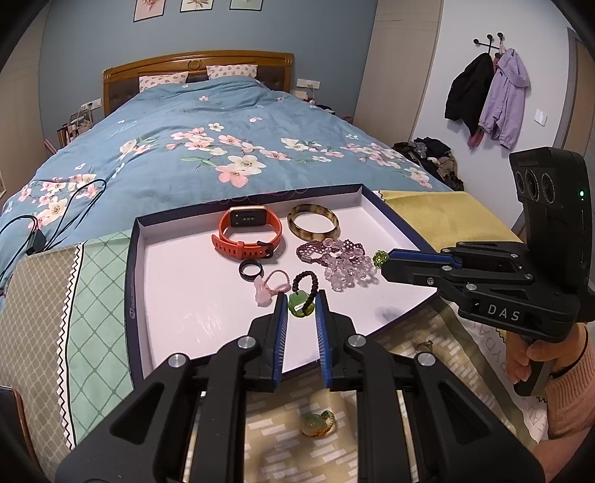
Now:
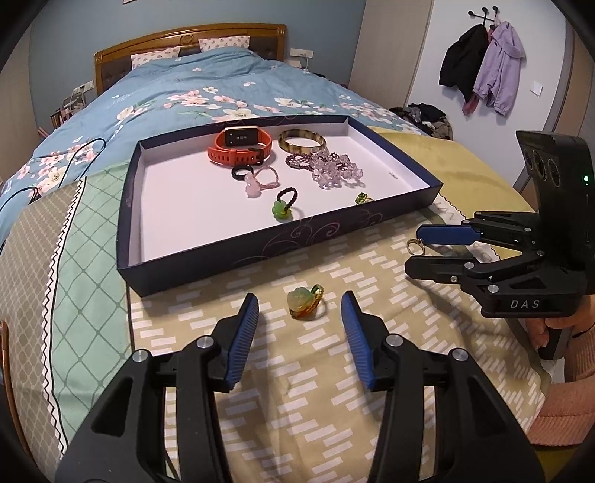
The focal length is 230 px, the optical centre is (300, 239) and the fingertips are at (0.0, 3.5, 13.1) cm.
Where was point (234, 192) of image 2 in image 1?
[242, 295]
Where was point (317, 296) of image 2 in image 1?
[328, 425]
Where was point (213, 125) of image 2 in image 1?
[218, 201]
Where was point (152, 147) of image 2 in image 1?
[152, 225]
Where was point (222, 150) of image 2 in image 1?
[228, 242]
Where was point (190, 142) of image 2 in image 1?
[192, 220]
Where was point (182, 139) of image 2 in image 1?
[184, 217]
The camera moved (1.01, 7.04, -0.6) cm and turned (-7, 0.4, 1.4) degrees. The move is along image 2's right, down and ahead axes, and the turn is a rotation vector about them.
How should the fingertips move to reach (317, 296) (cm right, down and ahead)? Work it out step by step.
Same point in image 1: (328, 425)
Lens distortion: too large to triangulate
Depth by eye ≈ 13.1 cm
Right of the camera = (x - centre x) × depth / focal length = (317 - 300) × 13.1 / 230 = 1.0 cm
Down from the camera = (y - centre y) × depth / focal length = (296 - 239) × 13.1 / 230 = 3.2 cm
Offset = (right, down, depth) - fingertips = (1.0, 3.2, 13.1) - (0.0, 3.5, 13.1) = (1.0, -0.3, 0.0) cm
If I closed now, would that point be between the fingertips? yes
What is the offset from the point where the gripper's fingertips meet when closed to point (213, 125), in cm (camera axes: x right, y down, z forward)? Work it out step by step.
Same point in image 1: (218, 201)
Lens distortion: too large to triangulate
Depth by eye ≈ 23.5 cm
Right of the camera ≈ -10.3 cm
Down from the camera ≈ -13.6 cm
Offset = (right, down, depth) - fingertips = (-10.3, -13.6, 23.5) - (0.0, 3.5, 13.1) = (-10.3, -17.1, 10.4) cm
If I closed now, would that point be between the fingertips? no
